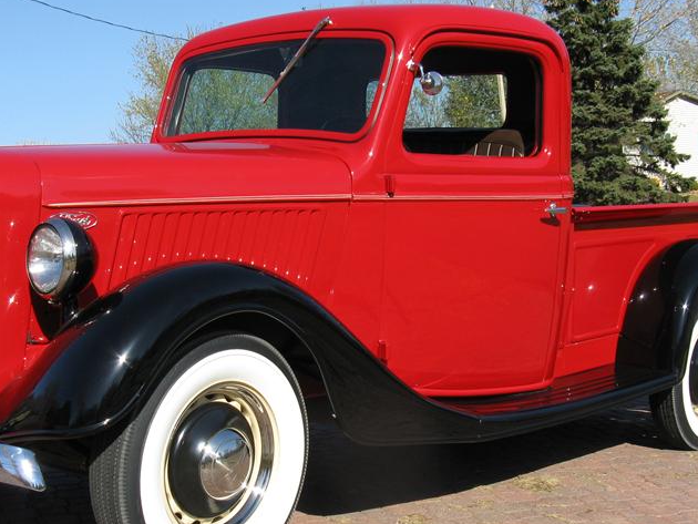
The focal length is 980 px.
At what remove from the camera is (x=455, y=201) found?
4162mm

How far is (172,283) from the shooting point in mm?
3110

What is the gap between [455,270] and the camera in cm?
420

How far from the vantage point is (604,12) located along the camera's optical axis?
2289 cm

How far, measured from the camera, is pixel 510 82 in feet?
15.8

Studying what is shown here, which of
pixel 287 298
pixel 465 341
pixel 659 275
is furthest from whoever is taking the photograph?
pixel 659 275

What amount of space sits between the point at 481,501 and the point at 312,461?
3.39ft

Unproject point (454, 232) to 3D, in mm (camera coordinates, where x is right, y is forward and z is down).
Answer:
(447, 4173, -126)

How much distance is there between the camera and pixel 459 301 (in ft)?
13.9

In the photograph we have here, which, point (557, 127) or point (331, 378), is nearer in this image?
point (331, 378)

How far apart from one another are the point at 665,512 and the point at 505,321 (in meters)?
1.06

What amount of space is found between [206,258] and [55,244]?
1.89 feet

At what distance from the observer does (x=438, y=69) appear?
4.46 metres

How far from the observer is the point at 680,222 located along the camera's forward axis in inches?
216

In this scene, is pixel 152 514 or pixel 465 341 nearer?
pixel 152 514

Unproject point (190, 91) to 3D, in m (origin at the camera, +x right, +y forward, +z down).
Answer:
(-0.78, 4.82, -0.84)

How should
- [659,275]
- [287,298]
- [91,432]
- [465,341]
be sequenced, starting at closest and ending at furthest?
[91,432], [287,298], [465,341], [659,275]

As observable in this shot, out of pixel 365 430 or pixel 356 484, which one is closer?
pixel 365 430

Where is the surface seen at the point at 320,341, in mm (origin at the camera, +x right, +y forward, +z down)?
(-100, 3448, 281)

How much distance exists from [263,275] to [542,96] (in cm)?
202

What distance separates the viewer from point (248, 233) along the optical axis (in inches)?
142

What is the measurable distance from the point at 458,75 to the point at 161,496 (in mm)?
2585

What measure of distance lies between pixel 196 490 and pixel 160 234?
0.89m
